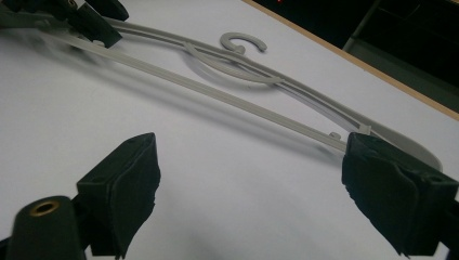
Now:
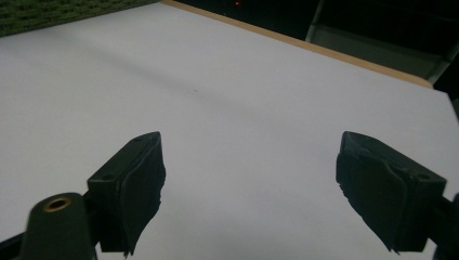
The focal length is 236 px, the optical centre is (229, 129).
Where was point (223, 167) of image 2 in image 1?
[274, 173]
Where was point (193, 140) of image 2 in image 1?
[245, 138]
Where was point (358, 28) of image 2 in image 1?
[398, 51]
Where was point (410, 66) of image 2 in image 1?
[444, 101]
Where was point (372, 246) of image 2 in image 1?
out of view
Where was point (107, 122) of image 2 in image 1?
[164, 102]
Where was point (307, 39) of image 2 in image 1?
[343, 51]
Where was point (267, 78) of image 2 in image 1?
[319, 89]
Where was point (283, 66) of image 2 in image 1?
[334, 79]
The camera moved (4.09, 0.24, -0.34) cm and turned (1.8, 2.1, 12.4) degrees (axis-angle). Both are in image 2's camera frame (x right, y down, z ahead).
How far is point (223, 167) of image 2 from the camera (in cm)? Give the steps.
In image 1: (274, 173)
Lens distortion: small
With the camera's turn undone = (274, 173) rotated by (-1.8, -2.1, -12.4) degrees = (275, 171)
Disparity in x = 275 - 223 = 52 px
Pixels from centre = 275 - 229 = 46 px
Depth = (focal length * move right - pixels from centre * move ahead) / disparity = (236 * 4.09 - 46 * (-0.34)) / 52 = (965.24 - (-15.64)) / 52 = 980.88 / 52 = 18.9 cm
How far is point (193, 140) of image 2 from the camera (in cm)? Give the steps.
In image 1: (245, 138)
Lens distortion: small
With the camera's turn undone = (245, 138) rotated by (-1.8, -2.1, -12.4) degrees = (239, 143)
Disparity in x = 239 - 193 = 46 px
Pixels from centre = 239 - 229 = 10 px
Depth = (focal length * move right - pixels from centre * move ahead) / disparity = (236 * 4.09 - 10 * (-0.34)) / 46 = (965.24 - (-3.4)) / 46 = 968.64 / 46 = 21.1 cm
